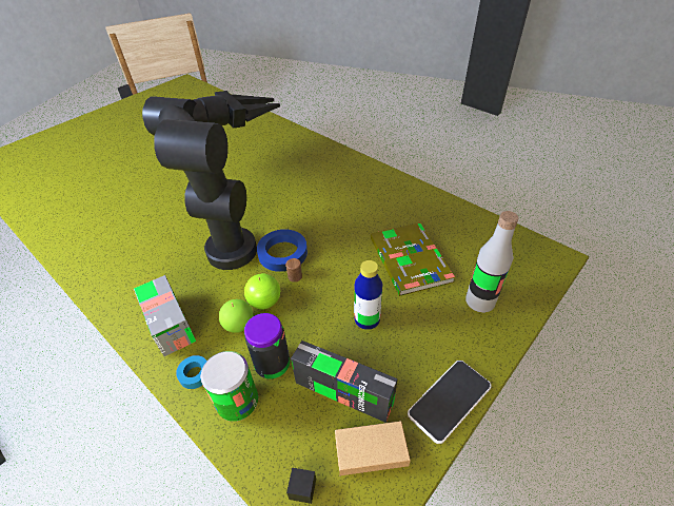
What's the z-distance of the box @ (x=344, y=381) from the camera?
675 mm

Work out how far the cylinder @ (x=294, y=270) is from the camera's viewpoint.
908 mm

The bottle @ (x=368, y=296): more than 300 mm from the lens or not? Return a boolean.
True

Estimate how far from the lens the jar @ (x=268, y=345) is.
698 mm

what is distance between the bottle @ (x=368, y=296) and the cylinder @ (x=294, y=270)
206 mm

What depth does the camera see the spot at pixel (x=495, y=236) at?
749 mm

